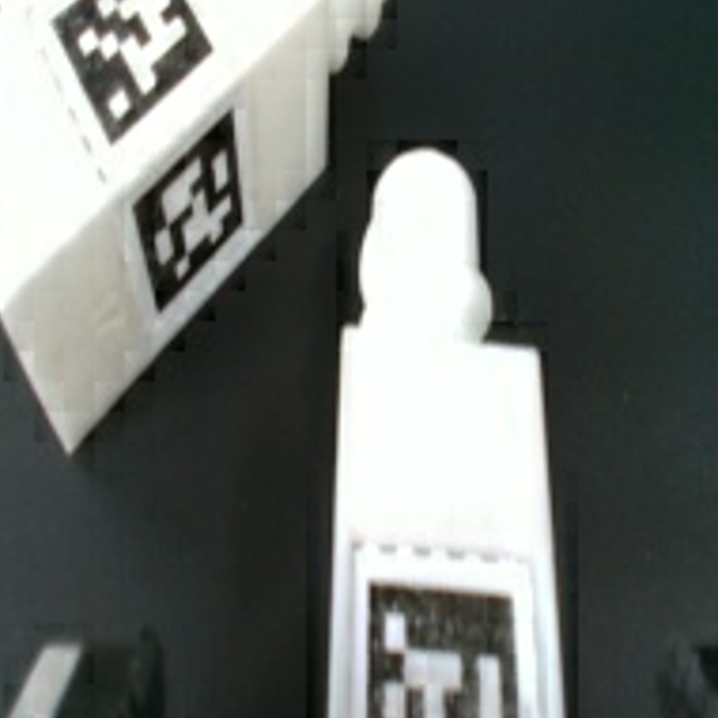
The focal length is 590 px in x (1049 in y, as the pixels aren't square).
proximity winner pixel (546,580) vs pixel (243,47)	Pixel (546,580)
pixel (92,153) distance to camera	3.7 inches
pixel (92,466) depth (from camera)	4.4 inches
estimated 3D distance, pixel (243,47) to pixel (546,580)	2.7 inches
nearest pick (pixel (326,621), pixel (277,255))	Pixel (326,621)
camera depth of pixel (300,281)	5.0 inches
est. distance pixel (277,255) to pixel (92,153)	1.6 inches
